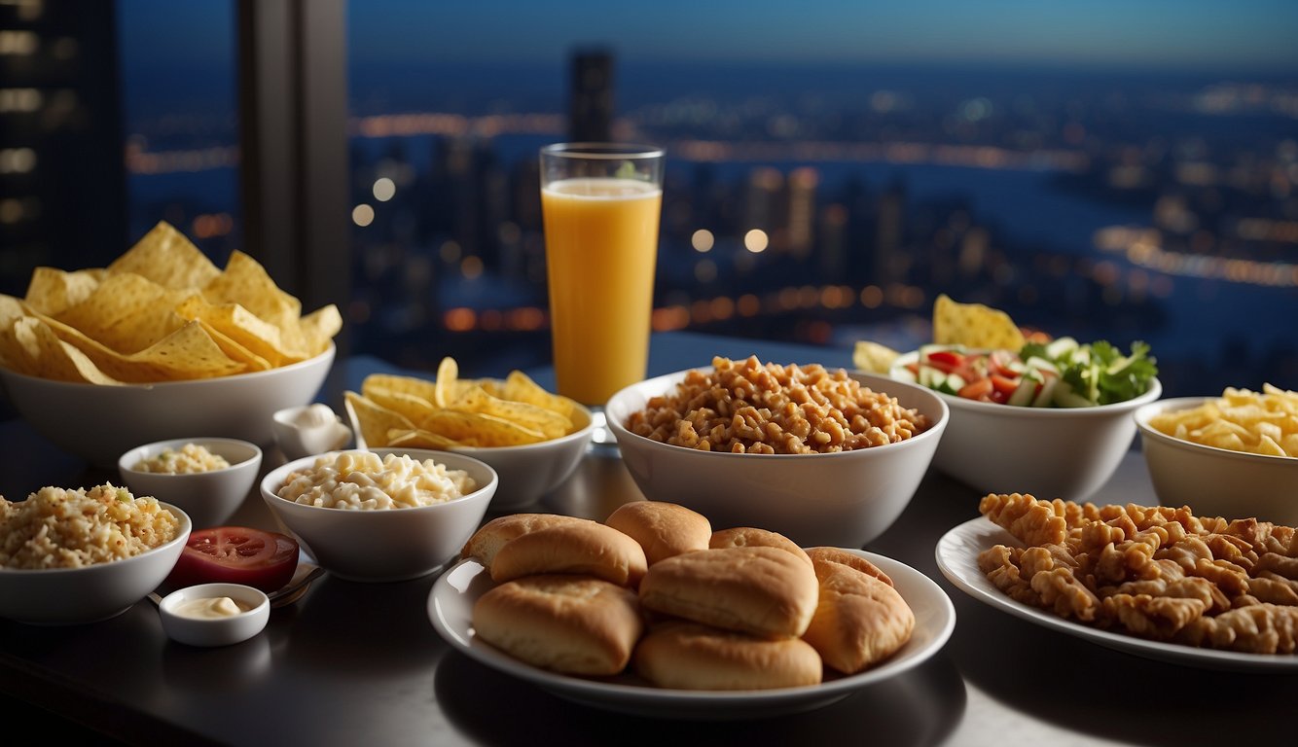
In this image, the depth of the tall drinking glass seen at (x=601, y=263) is roughly 131 centimetres.
Depth-wise, of the white oval plate seen at (x=694, y=702) and the white ceramic bowl seen at (x=784, y=478), the nearer is the white oval plate.
From the viewpoint of this photo, the plate of bread roll seen at (x=686, y=614) is 87 centimetres away.
